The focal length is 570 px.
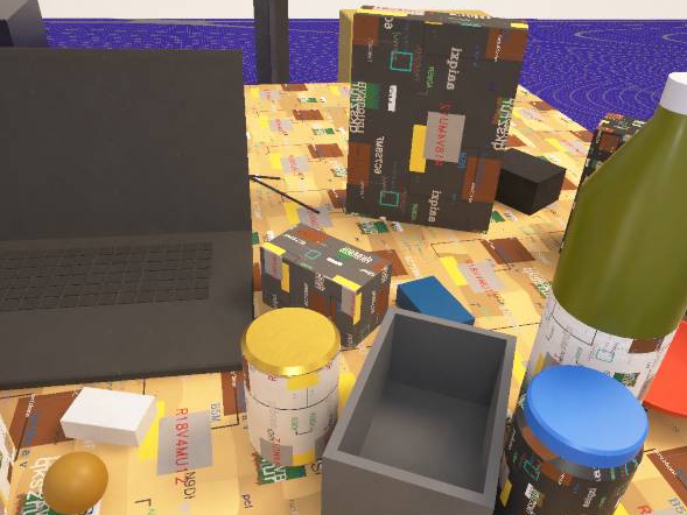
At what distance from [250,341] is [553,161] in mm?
743

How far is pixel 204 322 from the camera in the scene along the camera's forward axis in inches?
22.98

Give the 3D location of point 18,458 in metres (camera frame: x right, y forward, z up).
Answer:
(-0.257, 0.460, -0.159)

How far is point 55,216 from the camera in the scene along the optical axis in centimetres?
69.6

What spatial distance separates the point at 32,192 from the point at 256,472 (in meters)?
0.451

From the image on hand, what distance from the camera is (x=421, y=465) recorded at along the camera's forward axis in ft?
1.508

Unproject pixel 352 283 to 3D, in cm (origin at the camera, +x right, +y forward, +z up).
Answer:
(0.9, 54.1, -2.5)

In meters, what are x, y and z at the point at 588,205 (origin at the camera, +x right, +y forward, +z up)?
(0.154, 0.352, 0.033)

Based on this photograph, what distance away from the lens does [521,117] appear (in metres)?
1.157

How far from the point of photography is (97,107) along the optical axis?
0.678 metres

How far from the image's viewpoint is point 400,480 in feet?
1.167

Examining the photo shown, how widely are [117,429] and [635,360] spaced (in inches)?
15.40

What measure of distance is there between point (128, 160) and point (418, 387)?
17.19 inches

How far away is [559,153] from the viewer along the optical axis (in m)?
1.009

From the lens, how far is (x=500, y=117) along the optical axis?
677 millimetres

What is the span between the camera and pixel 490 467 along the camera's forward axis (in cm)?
36.4

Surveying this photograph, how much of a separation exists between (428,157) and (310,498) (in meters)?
0.445
